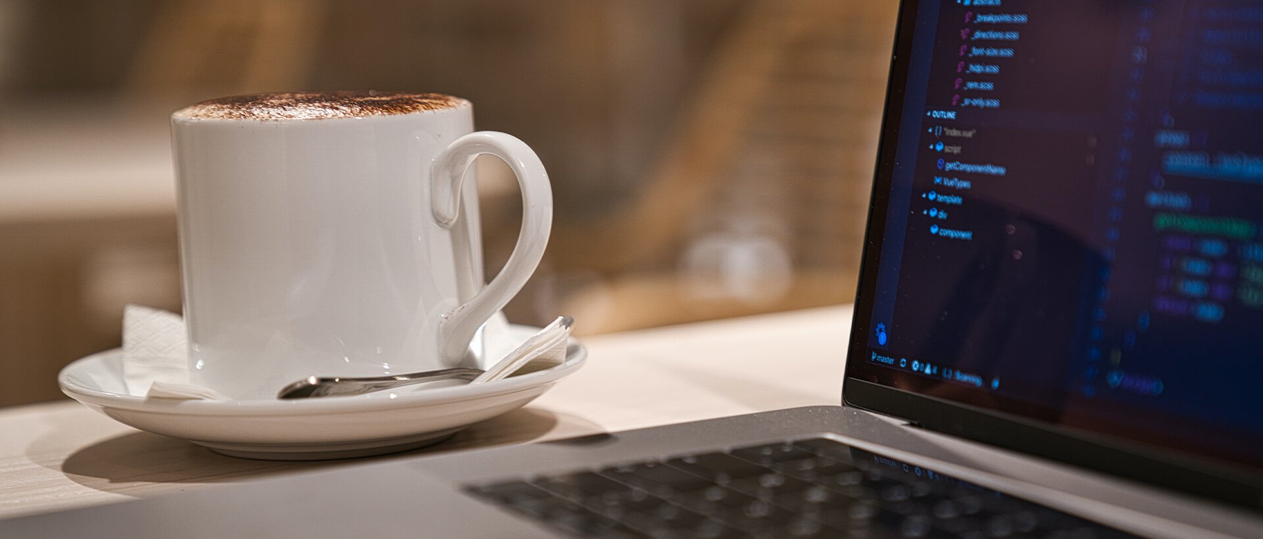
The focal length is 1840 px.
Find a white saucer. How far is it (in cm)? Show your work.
Pixel: (311, 417)
Edges: (72, 398), (580, 364)
Size in the image = √((580 - 72)² + (398 - 364)²) = 509 px
True size ≈ 14.5 cm
Distance = focal length × true size / size in the image = 1840 × 14.5 / 509 = 52.4 cm
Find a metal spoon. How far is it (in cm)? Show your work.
Pixel: (393, 380)
Edges: (277, 398), (572, 325)
Size in the image = √((572 - 277)² + (398 - 325)²) = 304 px
True size ≈ 8.9 cm
Distance = focal length × true size / size in the image = 1840 × 8.9 / 304 = 53.9 cm
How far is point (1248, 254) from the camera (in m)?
0.439
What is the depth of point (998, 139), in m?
0.499
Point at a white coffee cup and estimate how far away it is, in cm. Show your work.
Pixel: (339, 236)
Edges: (183, 255), (551, 206)
Size in the image = √((551 - 183)² + (255 - 206)²) = 371 px
True size ≈ 11.1 cm
Distance = focal length × true size / size in the image = 1840 × 11.1 / 371 = 55.1 cm
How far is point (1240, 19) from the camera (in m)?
0.443
